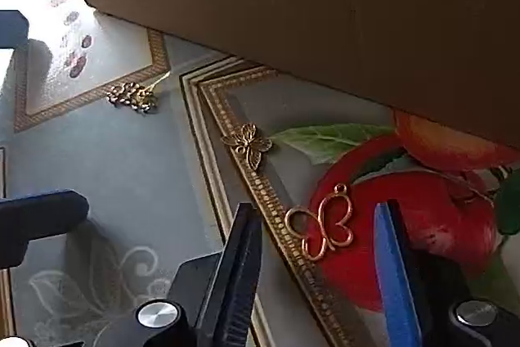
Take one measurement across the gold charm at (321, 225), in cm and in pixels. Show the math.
True span ≈ 1.6 cm
Opposite edges: (299, 237), (353, 209)
Apparent span = √((353 − 299)² + (237 − 209)²) = 61 px
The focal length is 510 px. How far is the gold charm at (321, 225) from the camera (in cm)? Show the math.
Distance = focal length × true span ÷ apparent span = 510 × 1.6 ÷ 61 = 13.4 cm
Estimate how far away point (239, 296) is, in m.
0.090
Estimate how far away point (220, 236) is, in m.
0.132
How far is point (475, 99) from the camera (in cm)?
12.3
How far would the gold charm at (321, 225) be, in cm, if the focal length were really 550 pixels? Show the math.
Distance = focal length × true span ÷ apparent span = 550 × 1.6 ÷ 61 = 14.4 cm
